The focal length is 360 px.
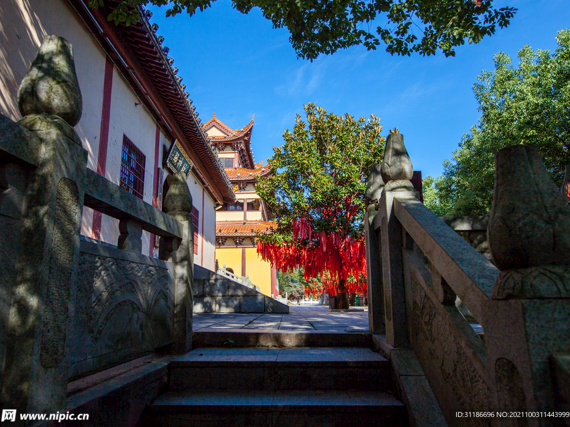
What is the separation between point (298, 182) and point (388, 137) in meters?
7.26

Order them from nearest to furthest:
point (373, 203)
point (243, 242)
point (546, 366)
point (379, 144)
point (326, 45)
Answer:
point (546, 366), point (373, 203), point (326, 45), point (379, 144), point (243, 242)

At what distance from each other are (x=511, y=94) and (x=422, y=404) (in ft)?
67.2

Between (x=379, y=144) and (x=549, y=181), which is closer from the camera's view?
(x=549, y=181)

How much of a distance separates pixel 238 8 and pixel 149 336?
15.9 feet

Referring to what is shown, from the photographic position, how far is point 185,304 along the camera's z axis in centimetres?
327

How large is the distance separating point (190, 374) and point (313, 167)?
318 inches

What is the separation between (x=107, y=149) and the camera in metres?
7.13

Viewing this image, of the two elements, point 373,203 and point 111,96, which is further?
point 111,96

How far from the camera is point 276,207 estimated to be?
1081 cm

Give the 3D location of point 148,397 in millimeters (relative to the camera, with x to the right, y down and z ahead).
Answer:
(-947, 1282, 2468)

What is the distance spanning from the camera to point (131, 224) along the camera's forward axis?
263 centimetres

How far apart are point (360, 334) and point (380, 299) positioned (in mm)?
398

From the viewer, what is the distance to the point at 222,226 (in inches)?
962

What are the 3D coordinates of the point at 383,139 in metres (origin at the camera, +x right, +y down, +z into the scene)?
(2.92, -2.18, 10.66)

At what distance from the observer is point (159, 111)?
9.51 meters

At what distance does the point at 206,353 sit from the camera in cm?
318

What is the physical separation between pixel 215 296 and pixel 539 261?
7448mm

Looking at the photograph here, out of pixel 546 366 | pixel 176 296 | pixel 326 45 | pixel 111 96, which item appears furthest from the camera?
pixel 111 96

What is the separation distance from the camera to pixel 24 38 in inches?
190

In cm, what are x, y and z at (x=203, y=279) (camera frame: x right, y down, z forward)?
(-191, 155, 830)

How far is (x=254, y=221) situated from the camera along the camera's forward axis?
24.6 metres

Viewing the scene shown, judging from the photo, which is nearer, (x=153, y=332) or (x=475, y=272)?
(x=475, y=272)
